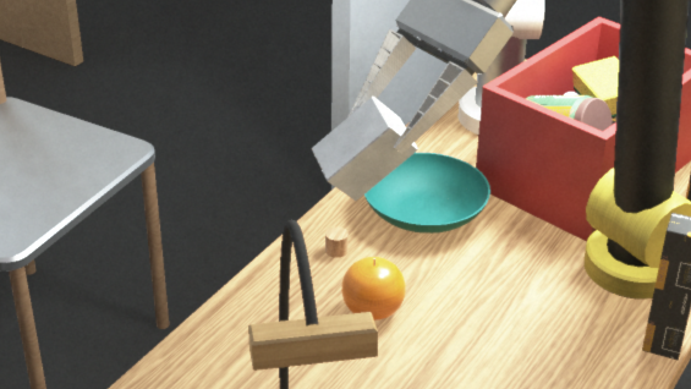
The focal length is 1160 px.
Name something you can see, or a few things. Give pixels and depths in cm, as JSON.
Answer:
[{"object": "box", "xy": [675, 285], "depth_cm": 136.8}, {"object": "block", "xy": [362, 149], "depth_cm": 111.6}, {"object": "bowl", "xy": [429, 193], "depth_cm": 170.0}]

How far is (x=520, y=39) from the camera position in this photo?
1764 millimetres

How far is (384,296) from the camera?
1.434 metres

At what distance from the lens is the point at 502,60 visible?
1.776 metres

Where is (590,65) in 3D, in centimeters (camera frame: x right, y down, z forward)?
(36.5, -19.3, 173.5)

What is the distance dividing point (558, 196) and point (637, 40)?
356mm

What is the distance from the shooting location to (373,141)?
1.113m

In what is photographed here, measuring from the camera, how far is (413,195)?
5.568ft

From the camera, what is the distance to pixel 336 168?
112.6 cm

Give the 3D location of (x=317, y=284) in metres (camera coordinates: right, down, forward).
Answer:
(-0.037, 0.118, 1.535)

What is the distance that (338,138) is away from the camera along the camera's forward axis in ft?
3.746

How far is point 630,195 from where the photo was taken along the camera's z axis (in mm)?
1455

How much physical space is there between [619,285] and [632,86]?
29.1cm

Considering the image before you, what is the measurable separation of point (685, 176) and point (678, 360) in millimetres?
413
